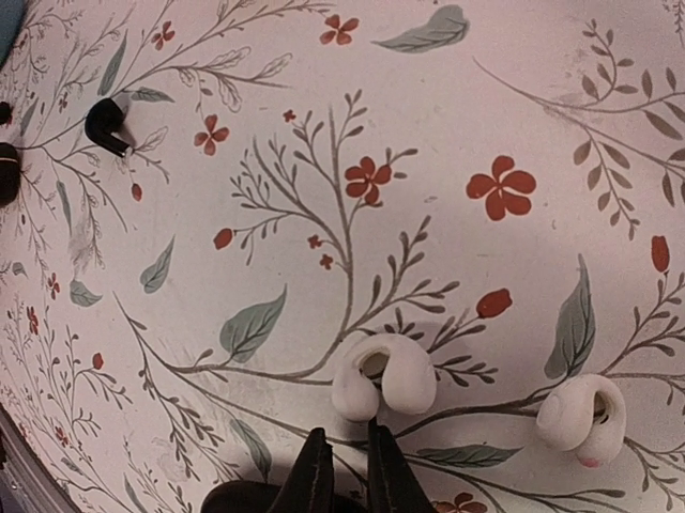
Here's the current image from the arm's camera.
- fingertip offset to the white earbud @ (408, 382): Right 1.4 centimetres, up 2.5 centimetres, back 0.1 centimetres
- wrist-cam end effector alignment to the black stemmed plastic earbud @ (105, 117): Left 10.1 centimetres, up 8.7 centimetres
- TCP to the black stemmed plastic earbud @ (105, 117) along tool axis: 7.4 centimetres
